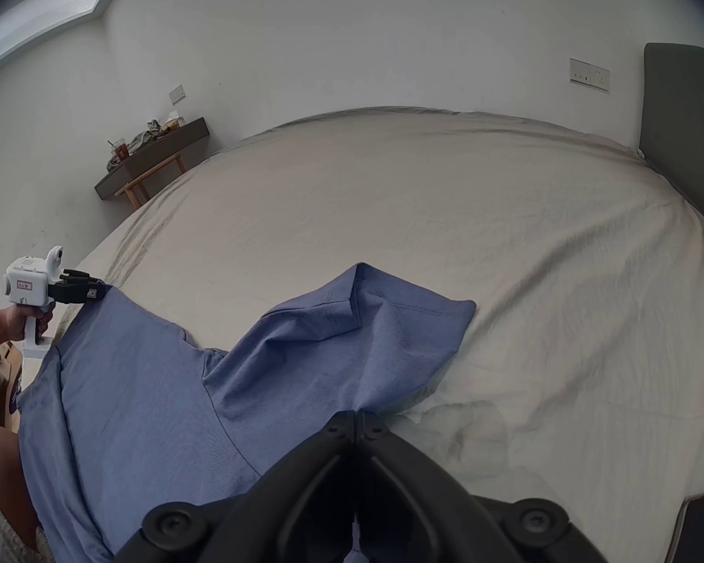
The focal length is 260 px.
Work out how far the point at <271, 481> is from the point at <214, 519>. (in centimetres) Round it. Write numbers in words. -> two centimetres
Between the point at <443, 259> and the point at <291, 233>, which is nearer the lens? -> the point at <443, 259>
Say whether the point at <425, 346> sits closer to the lens than the point at <214, 519> does. -> nope
How far would I have to move to get from the point at <194, 367> to the point at <425, 346> in a straight line? (in centimetres) Round it. Write numbers in words. -> twenty centimetres
From the camera's viewpoint, is the point at <194, 367> closer in than the point at <271, 481>? -> nope
what is distance of the point at <303, 467> to the camera
(in centimetres) Round it. Write numbers in words. -> six centimetres
Tell me the distance between the point at <303, 467> and the point at <443, 259>. (in centimetres) Round it. Write numbers in words. -> twenty-two centimetres
